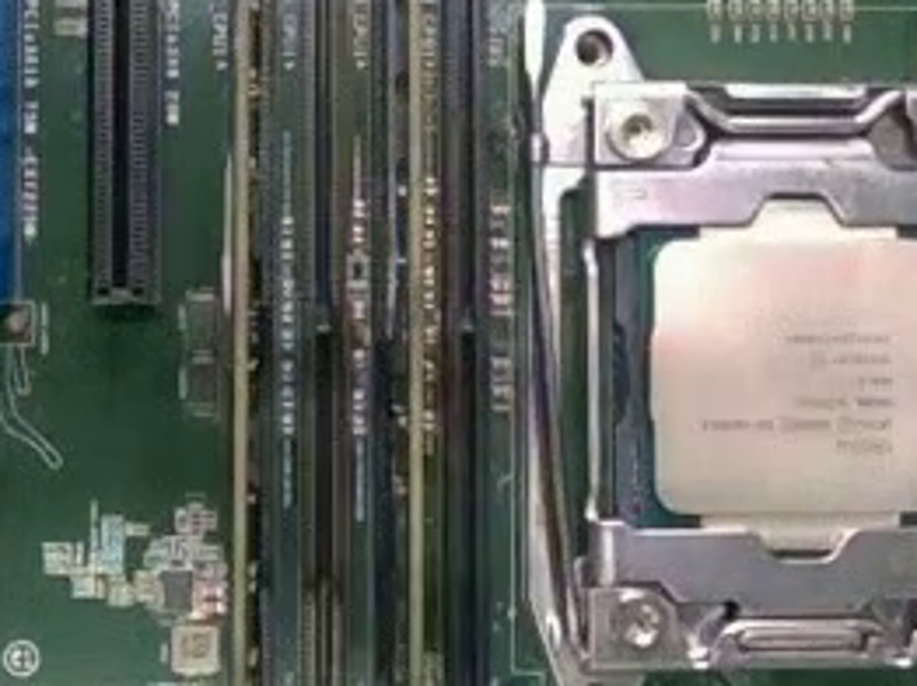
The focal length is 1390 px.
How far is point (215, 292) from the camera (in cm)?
20.0
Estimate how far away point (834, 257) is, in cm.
19.5
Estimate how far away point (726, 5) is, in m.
0.203
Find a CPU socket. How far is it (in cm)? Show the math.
Pixel: (792, 442)
Endpoints: (789, 84), (800, 665)
Size in pixels = √((800 - 789)² + (665 - 84)²) = 581 px
Real size ≈ 8.2 cm
Distance = focal length · real size / size in pixels = 1390 · 8.2 / 581 = 19.6 cm
